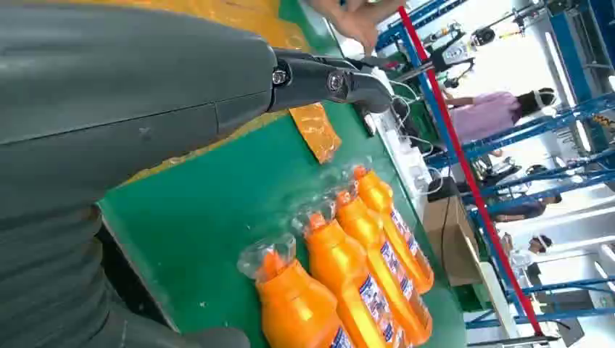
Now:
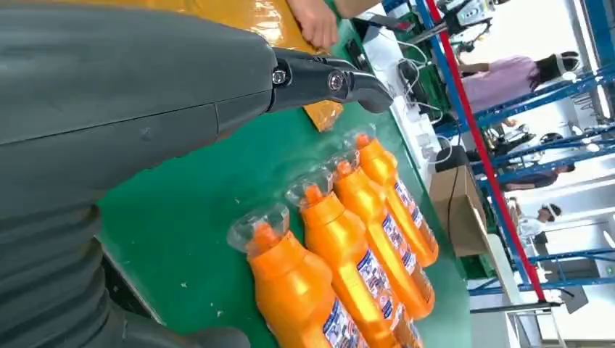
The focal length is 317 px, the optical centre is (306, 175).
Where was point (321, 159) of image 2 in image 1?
[323, 189]
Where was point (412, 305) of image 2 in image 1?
[411, 330]
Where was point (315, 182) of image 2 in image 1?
[318, 210]
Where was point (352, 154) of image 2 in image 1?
[351, 184]
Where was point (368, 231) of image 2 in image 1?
[367, 257]
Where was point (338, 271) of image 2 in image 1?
[341, 295]
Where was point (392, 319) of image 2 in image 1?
[393, 342]
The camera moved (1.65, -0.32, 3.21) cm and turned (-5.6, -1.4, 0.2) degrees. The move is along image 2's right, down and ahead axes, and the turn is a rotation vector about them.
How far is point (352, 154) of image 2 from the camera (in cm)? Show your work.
In image 1: (351, 184)
Lens distortion: small
Without the rotation = (351, 184) rotated by (5.6, 1.4, -0.2) degrees = (359, 153)
Disparity in x = 359 - 352 = 7 px, too small to triangulate
Estimated depth ~ 48.3 cm
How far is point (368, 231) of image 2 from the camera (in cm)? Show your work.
In image 1: (367, 257)
Lens distortion: small
Without the rotation = (367, 257) rotated by (5.6, 1.4, -0.2) degrees = (374, 225)
Disparity in x = 374 - 368 = 6 px, too small to triangulate
Estimated depth ~ 46.4 cm
